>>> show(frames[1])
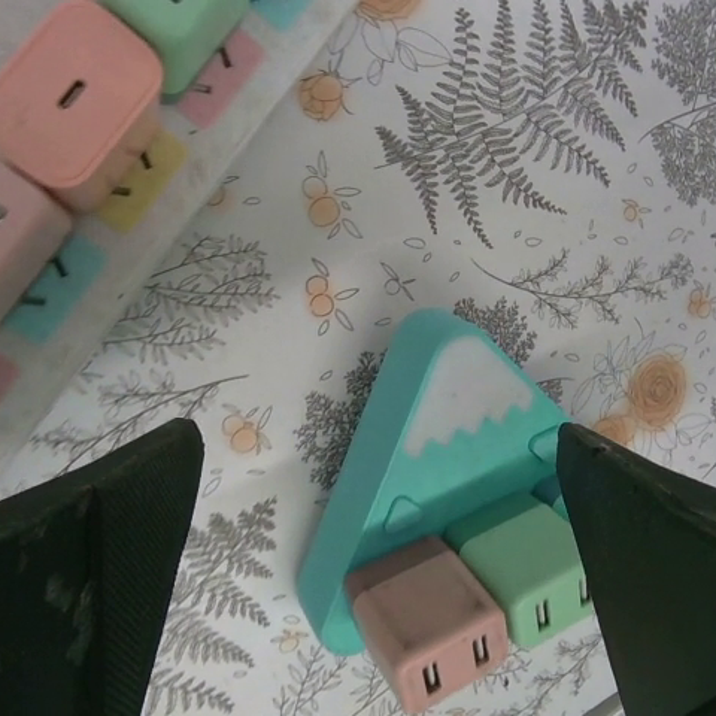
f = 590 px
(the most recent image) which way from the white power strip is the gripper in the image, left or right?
Right.
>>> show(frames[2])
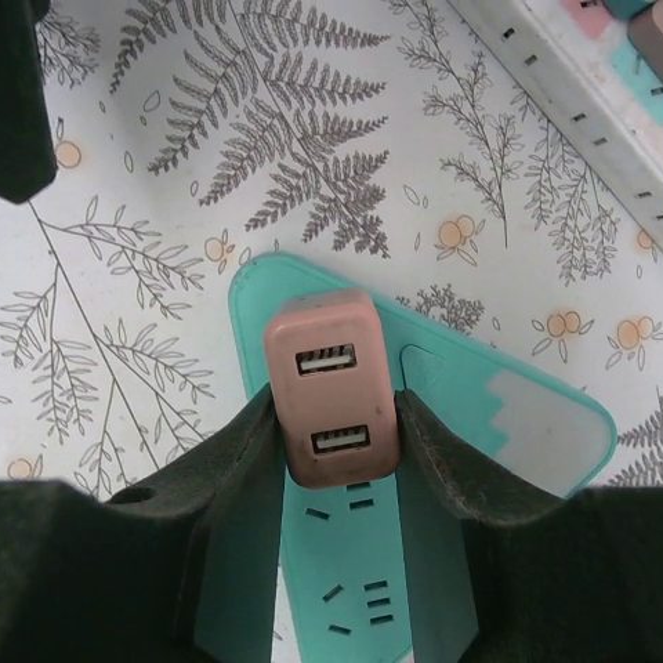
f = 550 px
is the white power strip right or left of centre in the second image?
Right.
